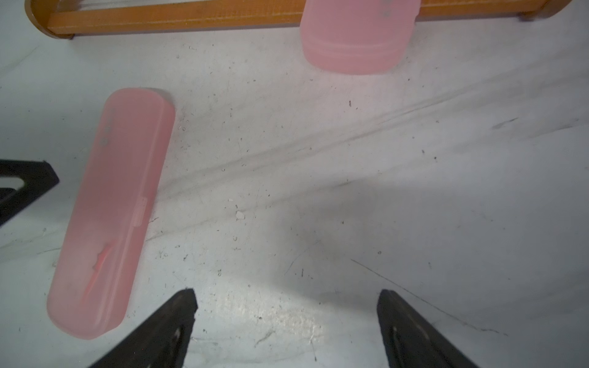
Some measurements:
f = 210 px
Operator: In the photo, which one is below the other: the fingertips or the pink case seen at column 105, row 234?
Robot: The fingertips.
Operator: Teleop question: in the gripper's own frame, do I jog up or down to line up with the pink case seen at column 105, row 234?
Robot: Down.
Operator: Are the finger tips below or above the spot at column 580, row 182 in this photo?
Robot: Below.
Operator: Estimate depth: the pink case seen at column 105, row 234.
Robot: About 0.201m.
